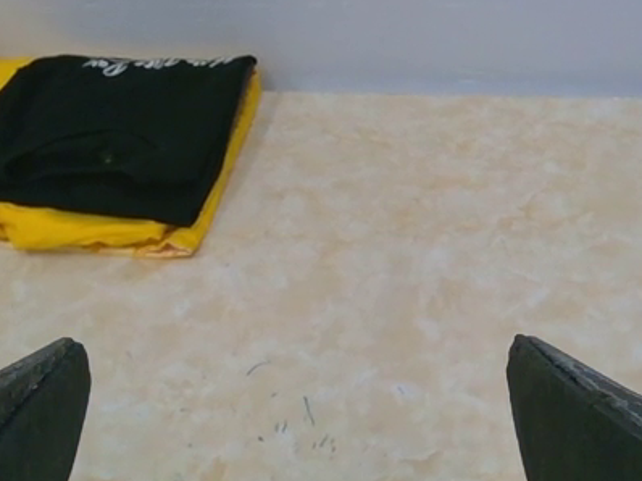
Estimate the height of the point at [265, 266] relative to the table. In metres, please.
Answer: Its height is 0.000 m.
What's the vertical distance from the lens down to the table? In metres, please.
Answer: It's 0.440 m up.
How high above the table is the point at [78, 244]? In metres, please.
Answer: It's 0.019 m up.
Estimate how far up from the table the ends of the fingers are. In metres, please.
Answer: I'd estimate 0.315 m.
